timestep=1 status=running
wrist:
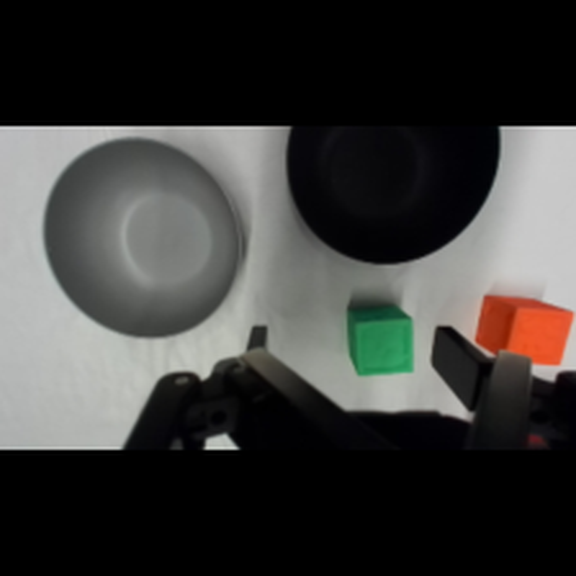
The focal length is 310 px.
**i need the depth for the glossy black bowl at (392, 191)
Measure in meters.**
It's about 0.316 meters away.

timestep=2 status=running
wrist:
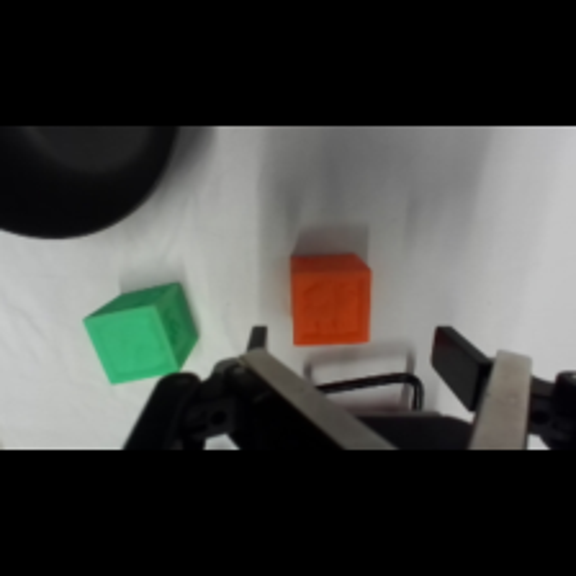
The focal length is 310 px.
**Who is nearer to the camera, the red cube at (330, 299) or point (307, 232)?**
The red cube at (330, 299) sits closer.

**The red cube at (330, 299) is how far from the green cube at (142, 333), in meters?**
Just about 0.133 meters.

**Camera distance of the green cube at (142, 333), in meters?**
Somewhere near 0.218 meters.

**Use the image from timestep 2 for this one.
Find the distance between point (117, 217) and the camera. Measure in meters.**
I'd estimate 0.185 meters.

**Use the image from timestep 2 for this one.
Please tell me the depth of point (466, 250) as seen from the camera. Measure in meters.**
I'd estimate 0.247 meters.

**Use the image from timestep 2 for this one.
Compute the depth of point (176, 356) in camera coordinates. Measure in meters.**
Looks like 0.227 meters.

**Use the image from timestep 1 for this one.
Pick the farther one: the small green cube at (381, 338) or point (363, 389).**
That would be point (363, 389).

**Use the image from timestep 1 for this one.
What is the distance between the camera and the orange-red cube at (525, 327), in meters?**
Approximately 0.288 meters.

